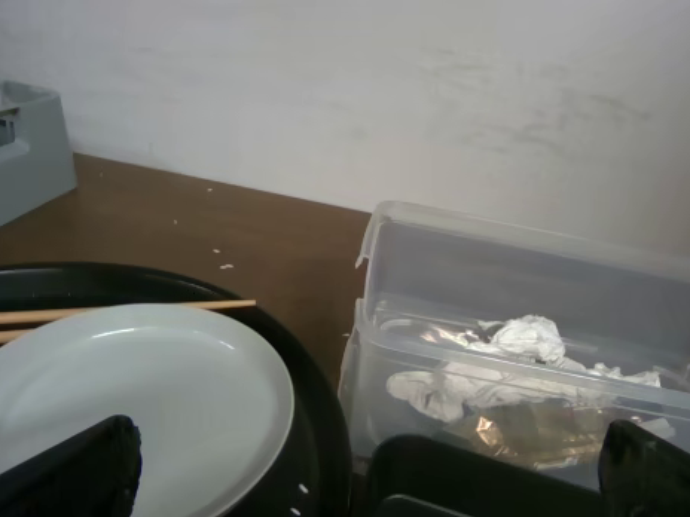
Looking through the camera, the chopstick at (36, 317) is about 336 mm away.
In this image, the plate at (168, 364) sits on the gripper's left.
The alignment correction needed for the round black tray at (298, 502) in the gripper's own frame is 38 mm left and 154 mm down.
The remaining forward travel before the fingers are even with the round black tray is 112 mm.
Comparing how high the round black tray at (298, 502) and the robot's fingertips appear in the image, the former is lower.
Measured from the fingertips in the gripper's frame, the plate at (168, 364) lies 138 mm left, 128 mm down and 200 mm forward.
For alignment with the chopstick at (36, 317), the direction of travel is left.
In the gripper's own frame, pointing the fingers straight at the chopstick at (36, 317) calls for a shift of 234 mm left and 101 mm down.
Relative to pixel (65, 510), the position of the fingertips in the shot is higher.
